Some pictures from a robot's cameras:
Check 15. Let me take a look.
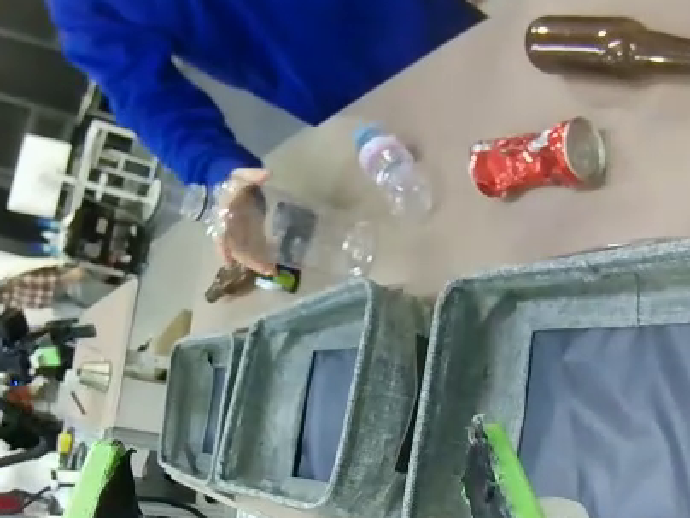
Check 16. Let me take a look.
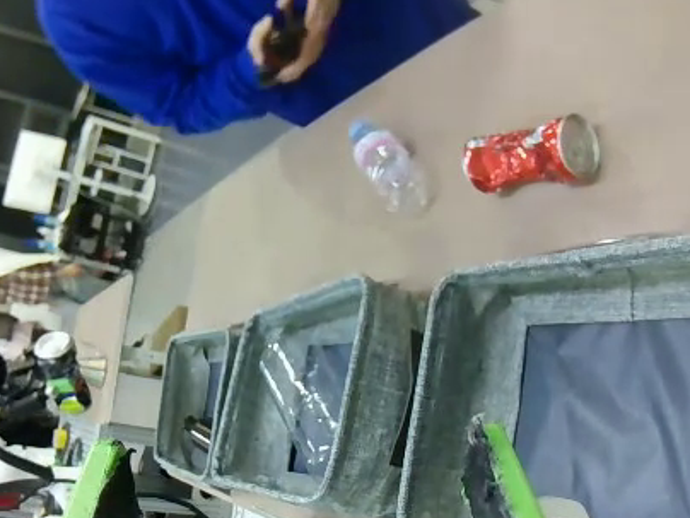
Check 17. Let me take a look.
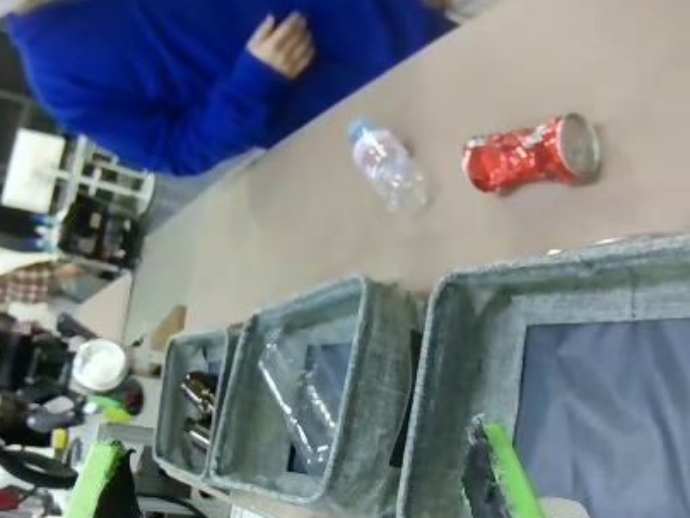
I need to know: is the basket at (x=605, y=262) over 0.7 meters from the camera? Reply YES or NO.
NO.
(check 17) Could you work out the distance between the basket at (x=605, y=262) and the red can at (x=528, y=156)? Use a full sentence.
The straight-line distance between the basket at (x=605, y=262) and the red can at (x=528, y=156) is 0.153 meters.
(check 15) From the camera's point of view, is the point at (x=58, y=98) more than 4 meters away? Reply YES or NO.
YES.
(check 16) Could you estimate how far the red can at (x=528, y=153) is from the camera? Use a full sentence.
The distance between the lens and the red can at (x=528, y=153) is 0.505 meters.
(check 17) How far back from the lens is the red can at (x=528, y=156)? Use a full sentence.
Along the camera's viewing axis, the red can at (x=528, y=156) is 0.506 meters out.
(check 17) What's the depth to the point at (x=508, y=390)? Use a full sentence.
The point at (x=508, y=390) lies at roughly 0.503 meters from the camera.
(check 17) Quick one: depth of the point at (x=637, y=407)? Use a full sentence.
From where the picture was taken, the point at (x=637, y=407) is about 0.401 meters away.
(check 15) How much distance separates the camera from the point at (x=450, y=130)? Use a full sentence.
The distance from the camera to the point at (x=450, y=130) is 0.680 meters.
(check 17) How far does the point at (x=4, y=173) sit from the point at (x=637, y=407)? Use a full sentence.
Going straight from the point at (x=637, y=407) to the point at (x=4, y=173) covers 5.718 meters.
